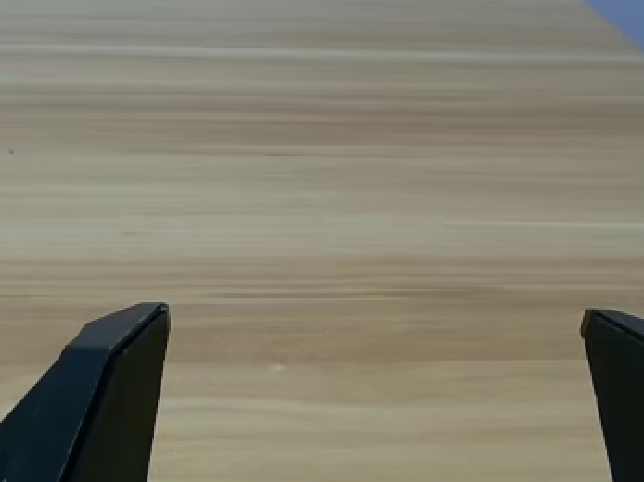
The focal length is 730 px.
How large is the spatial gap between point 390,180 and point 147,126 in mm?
125

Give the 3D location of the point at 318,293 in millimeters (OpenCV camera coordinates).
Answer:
(-1, 20, 268)

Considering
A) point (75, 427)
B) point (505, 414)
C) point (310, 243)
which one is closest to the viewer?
point (75, 427)

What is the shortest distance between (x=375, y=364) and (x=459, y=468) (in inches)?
1.82

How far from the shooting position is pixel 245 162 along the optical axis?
0.341 m

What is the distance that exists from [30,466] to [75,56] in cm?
38.5

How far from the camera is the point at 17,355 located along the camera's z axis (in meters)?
0.241

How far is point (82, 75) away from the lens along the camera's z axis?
407mm

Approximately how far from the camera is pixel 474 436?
0.726 ft

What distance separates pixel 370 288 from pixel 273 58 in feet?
0.672

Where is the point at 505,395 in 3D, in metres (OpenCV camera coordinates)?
(0.060, 0.050, 0.236)

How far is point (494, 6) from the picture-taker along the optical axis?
51.7cm

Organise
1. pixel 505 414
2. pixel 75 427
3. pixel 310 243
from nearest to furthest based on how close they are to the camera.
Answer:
pixel 75 427 → pixel 505 414 → pixel 310 243

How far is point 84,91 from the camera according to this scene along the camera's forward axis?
15.44 inches

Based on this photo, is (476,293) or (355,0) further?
(355,0)

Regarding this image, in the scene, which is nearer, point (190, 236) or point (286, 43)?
point (190, 236)

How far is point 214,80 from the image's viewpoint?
40.5 centimetres

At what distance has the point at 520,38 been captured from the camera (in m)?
0.473

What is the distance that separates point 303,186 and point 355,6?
22.3 cm

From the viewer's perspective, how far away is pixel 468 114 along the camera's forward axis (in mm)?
388

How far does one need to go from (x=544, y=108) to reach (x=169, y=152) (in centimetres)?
19.8

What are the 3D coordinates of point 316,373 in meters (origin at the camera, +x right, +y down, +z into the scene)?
(-0.002, 0.044, 0.238)

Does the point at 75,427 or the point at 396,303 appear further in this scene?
the point at 396,303
